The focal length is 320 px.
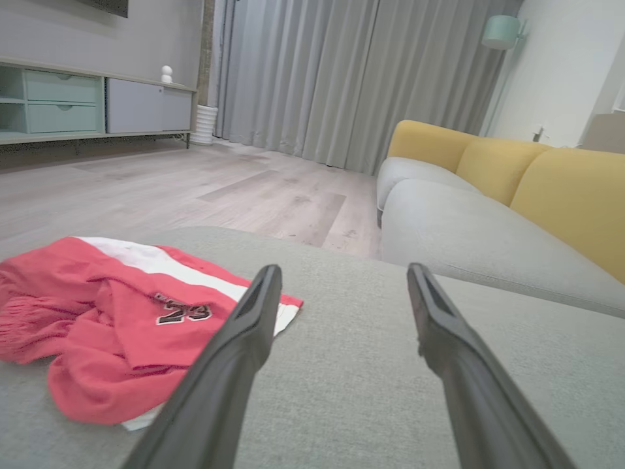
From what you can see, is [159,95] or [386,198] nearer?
[386,198]

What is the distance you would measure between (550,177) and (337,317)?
141.0cm

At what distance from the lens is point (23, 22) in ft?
5.619

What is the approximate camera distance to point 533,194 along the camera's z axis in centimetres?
135.4

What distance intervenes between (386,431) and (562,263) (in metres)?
0.731

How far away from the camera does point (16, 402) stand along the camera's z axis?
195 mm

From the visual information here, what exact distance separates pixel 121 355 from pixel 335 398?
0.143 meters

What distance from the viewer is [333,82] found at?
3.489 meters

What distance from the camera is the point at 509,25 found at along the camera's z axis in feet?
8.361

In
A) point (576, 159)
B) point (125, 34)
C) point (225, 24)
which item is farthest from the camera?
point (225, 24)

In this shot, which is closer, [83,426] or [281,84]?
[83,426]

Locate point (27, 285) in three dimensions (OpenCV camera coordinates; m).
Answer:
(-0.221, 0.040, 0.257)

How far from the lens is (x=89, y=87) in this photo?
5.977 feet

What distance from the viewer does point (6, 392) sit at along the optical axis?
19.9 cm

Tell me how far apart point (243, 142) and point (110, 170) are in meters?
2.132

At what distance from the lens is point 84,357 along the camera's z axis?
0.195 meters

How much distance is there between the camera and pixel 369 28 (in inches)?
128.45

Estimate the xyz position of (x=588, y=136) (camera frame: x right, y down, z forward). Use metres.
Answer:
(1.444, -0.521, 1.528)

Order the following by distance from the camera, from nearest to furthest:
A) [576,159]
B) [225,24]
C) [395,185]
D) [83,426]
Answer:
[83,426] < [576,159] < [395,185] < [225,24]

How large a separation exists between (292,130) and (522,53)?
2.372 meters

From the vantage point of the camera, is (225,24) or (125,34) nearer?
(125,34)

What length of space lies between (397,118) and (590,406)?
3604 mm

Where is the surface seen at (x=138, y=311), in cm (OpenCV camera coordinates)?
(-12.3, 5.5, 23.3)
